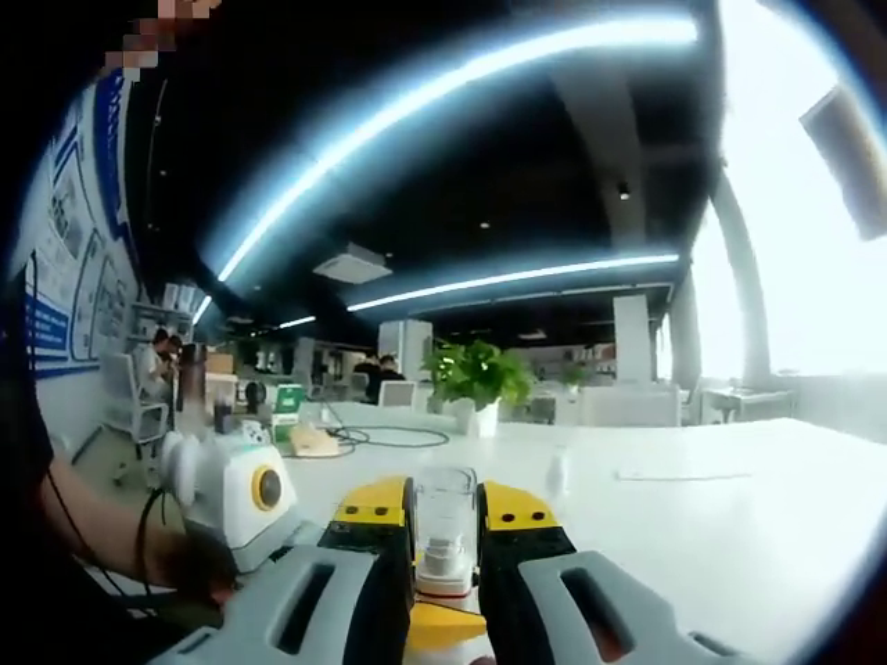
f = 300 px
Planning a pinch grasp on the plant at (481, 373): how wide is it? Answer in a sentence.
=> For the plant at (481, 373), the width is 8.4 inches.
